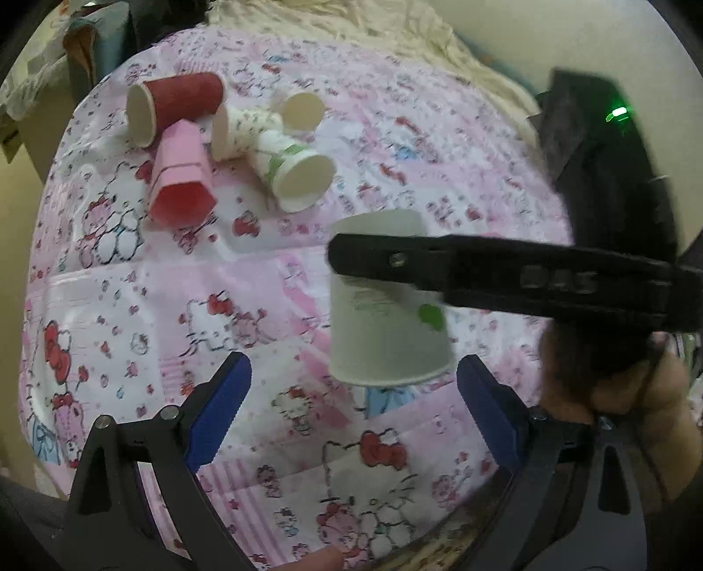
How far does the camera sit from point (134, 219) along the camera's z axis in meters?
0.198

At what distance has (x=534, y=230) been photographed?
44.7 cm

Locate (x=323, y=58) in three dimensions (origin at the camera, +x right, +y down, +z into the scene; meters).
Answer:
(-0.072, -0.544, 0.492)

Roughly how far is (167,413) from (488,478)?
308mm

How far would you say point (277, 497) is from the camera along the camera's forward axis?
14.2cm

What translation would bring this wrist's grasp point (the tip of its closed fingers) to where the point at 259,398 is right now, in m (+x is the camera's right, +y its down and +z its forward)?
(-0.069, 0.052, 0.049)

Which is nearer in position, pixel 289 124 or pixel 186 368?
pixel 186 368

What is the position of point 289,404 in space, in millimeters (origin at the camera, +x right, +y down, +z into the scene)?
(-47, 91, 183)

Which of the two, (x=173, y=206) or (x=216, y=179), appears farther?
(x=216, y=179)

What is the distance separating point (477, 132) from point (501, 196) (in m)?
0.259

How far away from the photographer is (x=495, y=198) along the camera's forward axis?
17.11 inches

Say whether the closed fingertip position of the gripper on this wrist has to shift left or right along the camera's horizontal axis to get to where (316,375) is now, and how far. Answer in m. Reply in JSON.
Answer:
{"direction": "left", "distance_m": 0.029}

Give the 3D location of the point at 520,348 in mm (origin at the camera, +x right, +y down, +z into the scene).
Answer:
(216, 87, 294)

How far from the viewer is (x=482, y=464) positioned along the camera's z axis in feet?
0.707

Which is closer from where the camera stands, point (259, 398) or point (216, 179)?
point (259, 398)

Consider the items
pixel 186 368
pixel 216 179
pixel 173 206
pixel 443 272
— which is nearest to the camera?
pixel 443 272

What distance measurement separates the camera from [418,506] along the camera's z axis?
0.180 meters

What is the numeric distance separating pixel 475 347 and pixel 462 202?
0.238m

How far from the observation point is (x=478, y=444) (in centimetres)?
22.4

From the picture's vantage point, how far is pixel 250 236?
0.249 metres

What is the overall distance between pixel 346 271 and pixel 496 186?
47.6 centimetres

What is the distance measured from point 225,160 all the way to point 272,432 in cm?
28.9

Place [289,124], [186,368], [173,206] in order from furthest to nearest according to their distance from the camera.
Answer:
1. [289,124]
2. [173,206]
3. [186,368]

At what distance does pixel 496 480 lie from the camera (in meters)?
0.212

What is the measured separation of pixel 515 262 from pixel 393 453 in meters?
0.202

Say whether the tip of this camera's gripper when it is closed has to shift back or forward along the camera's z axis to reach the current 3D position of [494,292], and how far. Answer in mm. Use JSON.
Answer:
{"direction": "back", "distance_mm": 64}

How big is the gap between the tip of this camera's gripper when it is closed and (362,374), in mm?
12
